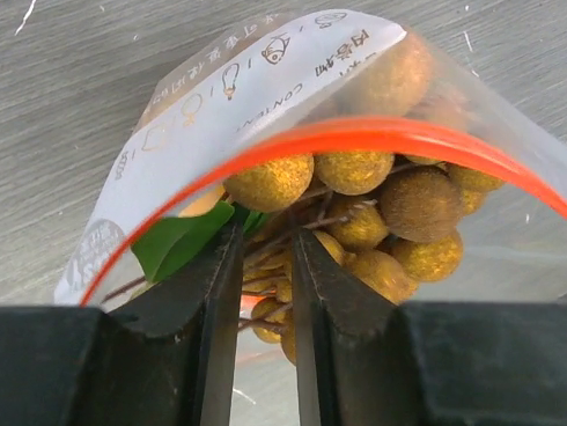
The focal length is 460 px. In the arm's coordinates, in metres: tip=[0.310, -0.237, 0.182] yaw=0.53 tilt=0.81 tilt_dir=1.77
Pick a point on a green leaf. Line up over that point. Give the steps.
Green leaf: at (169, 245)
Going straight down, the gripper lands at: (258, 229)
Offset right in the picture: about -0.031 m
Offset up in the picture: about 0.000 m
Picture right, in the arm's axes = (cos(yaw), sin(yaw)) = (cos(0.53), sin(0.53)) = (0.863, 0.506)
Picture up, in the arm's axes = (-sin(yaw), cos(yaw)) = (-0.506, 0.863)
Move = offset right * picture right + offset up * picture up = -0.031 * (0.863, 0.506) + 0.000 * (-0.506, 0.863) = (-0.027, -0.016) m
New position = tip + move = (0.310, -0.237) + (-0.027, -0.016) = (0.283, -0.253) m
Length of the move = sqrt((-0.027)^2 + (-0.016)^2) = 0.031 m
Lined up already (within 0.02 m)? 0.031 >= 0.02, so no
